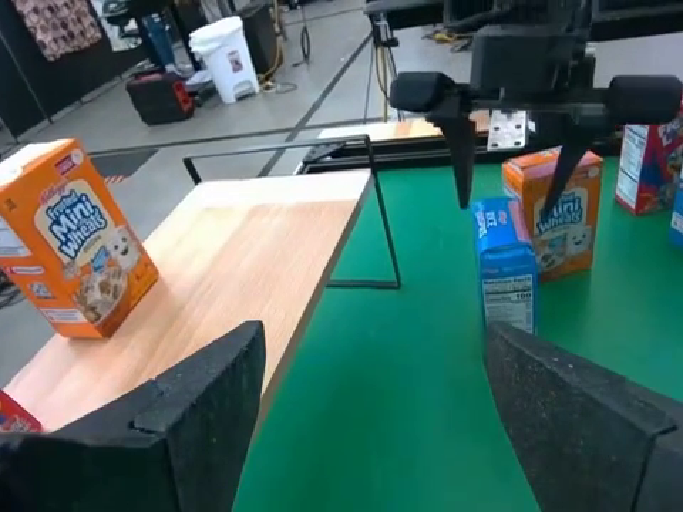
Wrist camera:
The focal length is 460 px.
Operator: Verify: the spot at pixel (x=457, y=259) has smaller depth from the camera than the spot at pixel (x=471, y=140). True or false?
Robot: false
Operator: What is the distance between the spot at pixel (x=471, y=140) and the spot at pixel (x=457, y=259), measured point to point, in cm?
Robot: 18.8
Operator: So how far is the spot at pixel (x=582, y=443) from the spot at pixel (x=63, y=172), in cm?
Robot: 32.0
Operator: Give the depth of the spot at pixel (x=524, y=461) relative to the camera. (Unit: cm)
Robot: 9.0
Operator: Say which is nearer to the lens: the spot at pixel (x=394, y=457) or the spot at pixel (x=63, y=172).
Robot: spot at pixel (x=63, y=172)
